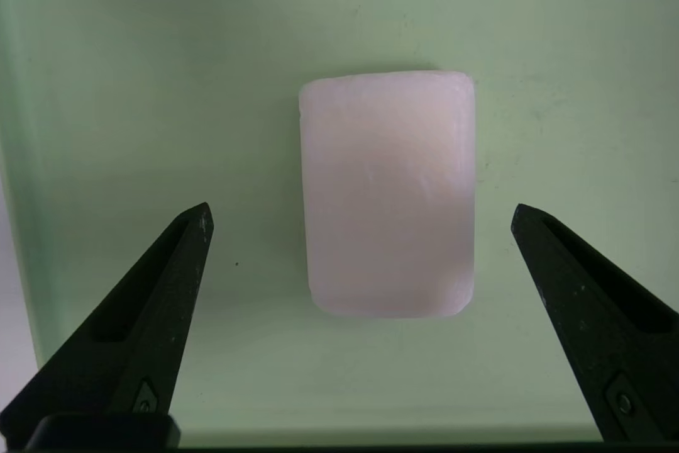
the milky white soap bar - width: 59 millimetres.
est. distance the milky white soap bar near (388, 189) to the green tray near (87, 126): 130 millimetres.
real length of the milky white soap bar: 85 millimetres.
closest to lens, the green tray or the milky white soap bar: The milky white soap bar.
